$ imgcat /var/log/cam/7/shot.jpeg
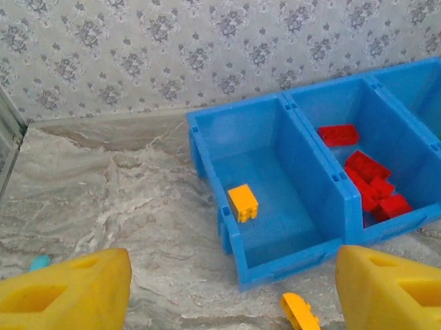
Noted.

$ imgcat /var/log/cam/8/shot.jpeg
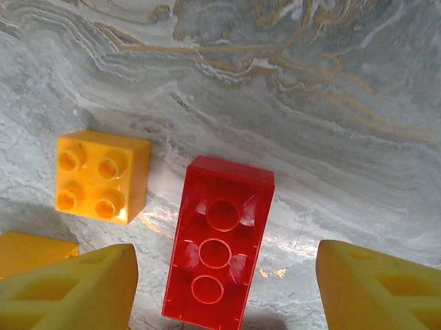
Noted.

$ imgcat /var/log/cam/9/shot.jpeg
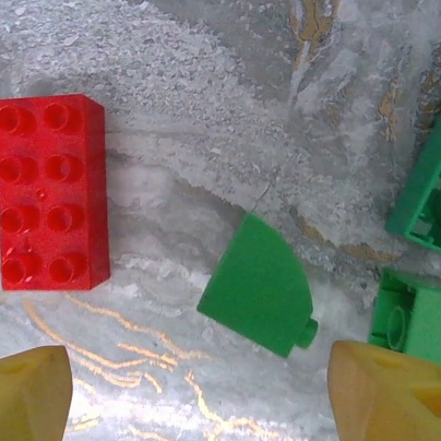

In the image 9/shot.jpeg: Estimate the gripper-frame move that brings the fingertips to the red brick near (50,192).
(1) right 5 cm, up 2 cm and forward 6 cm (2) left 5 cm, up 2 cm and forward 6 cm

2

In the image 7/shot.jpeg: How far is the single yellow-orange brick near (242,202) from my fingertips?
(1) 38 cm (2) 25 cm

1

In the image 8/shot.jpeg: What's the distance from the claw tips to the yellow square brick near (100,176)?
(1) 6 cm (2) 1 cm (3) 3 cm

1

